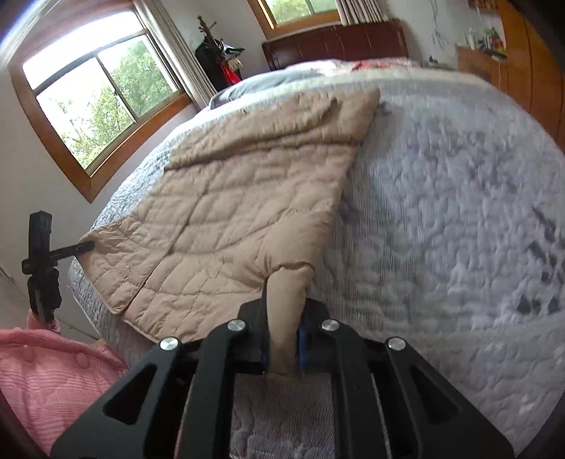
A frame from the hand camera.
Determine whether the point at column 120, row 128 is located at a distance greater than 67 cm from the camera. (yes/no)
yes
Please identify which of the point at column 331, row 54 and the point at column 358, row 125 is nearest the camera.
the point at column 358, row 125
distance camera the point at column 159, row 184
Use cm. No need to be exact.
about 42 cm
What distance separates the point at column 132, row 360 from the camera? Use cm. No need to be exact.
about 17 cm
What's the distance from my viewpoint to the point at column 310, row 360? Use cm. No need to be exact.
about 7 cm
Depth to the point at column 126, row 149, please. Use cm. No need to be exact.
about 132 cm
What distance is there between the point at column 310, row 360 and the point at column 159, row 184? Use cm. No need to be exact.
about 48 cm
